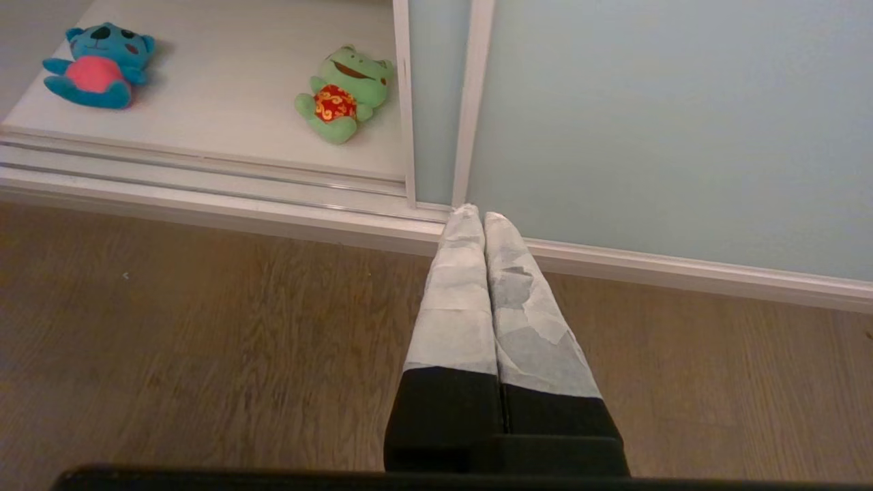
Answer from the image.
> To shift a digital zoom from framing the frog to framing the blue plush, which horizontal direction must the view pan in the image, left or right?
Left.
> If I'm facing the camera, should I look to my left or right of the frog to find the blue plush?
Right.
